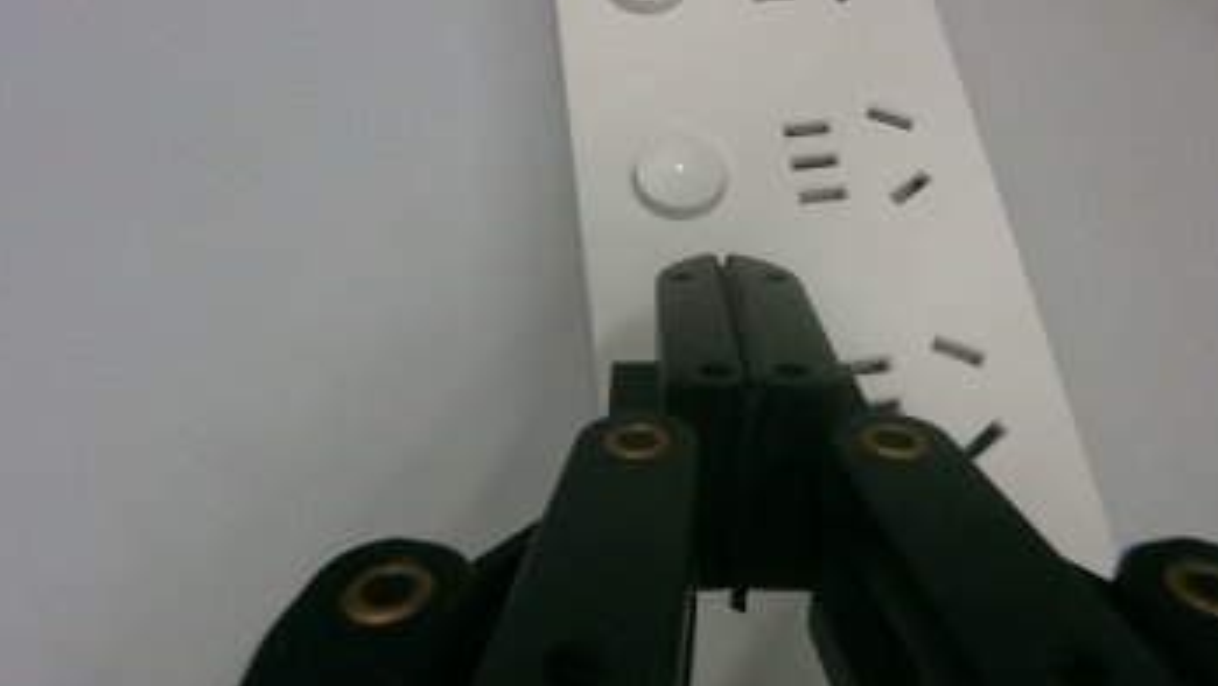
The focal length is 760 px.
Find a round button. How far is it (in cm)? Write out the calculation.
Position in the image: (680, 169)
Endpoints: (635, 175), (726, 175)
Size in the image = 726 − 635 = 91 px
Actual size ≈ 1.4 cm
Distance = focal length × actual size / size in the image = 760 × 1.4 / 91 = 11.7 cm
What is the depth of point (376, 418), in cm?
13.9
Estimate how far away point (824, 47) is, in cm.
13.2
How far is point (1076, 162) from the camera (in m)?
0.16
